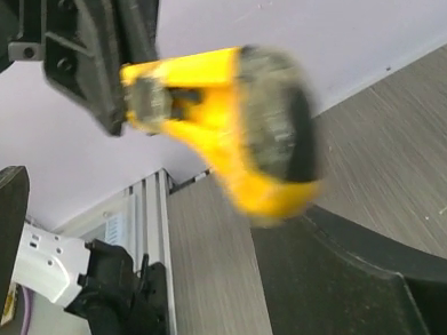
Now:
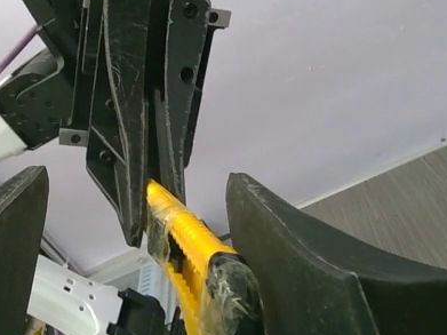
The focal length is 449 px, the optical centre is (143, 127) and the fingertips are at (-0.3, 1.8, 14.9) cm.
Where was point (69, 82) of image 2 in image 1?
[8, 4]
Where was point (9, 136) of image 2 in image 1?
out of view
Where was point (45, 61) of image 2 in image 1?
out of view
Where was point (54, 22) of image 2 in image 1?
out of view
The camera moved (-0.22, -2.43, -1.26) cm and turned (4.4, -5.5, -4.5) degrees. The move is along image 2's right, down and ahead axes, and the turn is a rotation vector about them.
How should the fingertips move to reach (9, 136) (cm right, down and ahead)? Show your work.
Same point in image 1: out of view, so can't triangulate
Estimated depth ≈ 36.1 cm
Right of the camera = (x - centre x) * depth / focal length = (9 - 143) * 36.1 / 449 = -10.8 cm
Down from the camera = (y - centre y) * depth / focal length = (136 - 127) * 36.1 / 449 = 0.7 cm
Offset = (right, down, depth) - fingertips = (-10.8, 0.7, 36.1) - (-0.3, 1.8, 14.9) = (-10.5, -1.1, 21.2) cm
Is that point where the fingertips would close? no
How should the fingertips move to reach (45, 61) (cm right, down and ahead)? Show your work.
Same point in image 1: out of view, so can't triangulate
Estimated depth ≈ 33.4 cm
Right of the camera = (x - centre x) * depth / focal length = (45 - 143) * 33.4 / 449 = -7.3 cm
Down from the camera = (y - centre y) * depth / focal length = (61 - 127) * 33.4 / 449 = -4.9 cm
Offset = (right, down, depth) - fingertips = (-7.3, -4.9, 33.4) - (-0.3, 1.8, 14.9) = (-7.0, -6.7, 18.5) cm
Is that point where the fingertips would close? no
